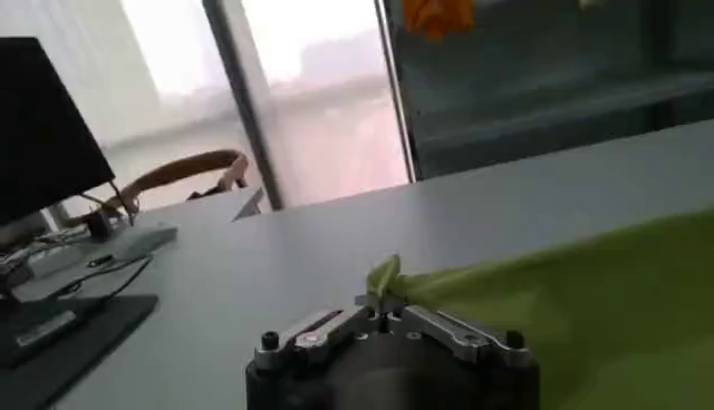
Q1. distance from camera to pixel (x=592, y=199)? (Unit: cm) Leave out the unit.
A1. 41.8

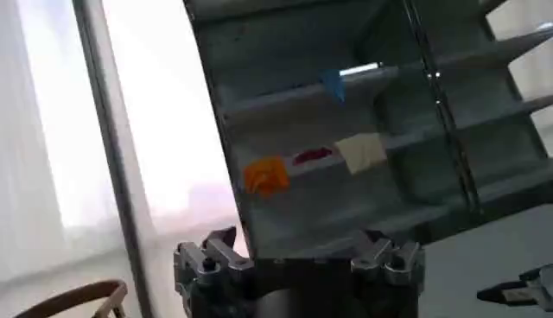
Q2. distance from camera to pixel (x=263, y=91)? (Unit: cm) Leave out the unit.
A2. 166.4

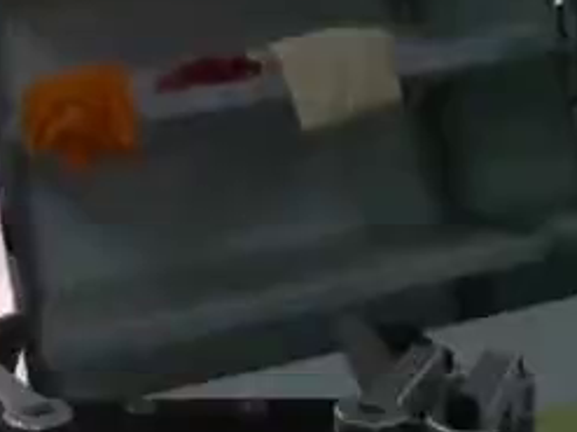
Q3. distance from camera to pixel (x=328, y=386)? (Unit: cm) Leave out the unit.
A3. 68.6

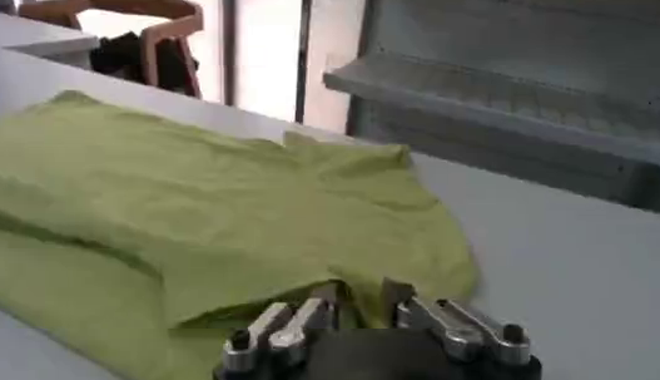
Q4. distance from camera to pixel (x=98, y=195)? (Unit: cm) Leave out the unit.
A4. 35.4

